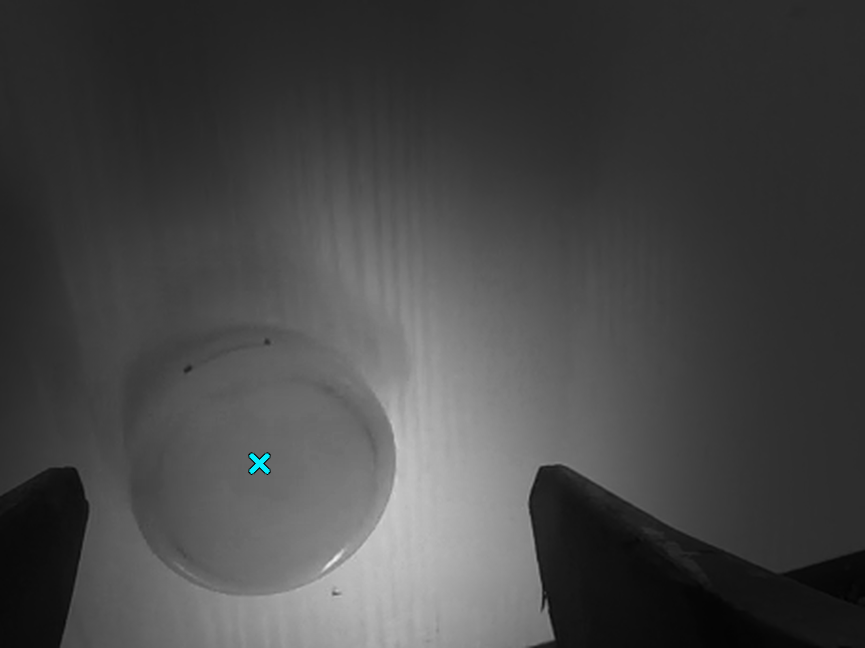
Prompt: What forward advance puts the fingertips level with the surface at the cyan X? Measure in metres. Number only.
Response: 0.009

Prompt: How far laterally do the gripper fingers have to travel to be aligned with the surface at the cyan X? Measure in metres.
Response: left 0.009

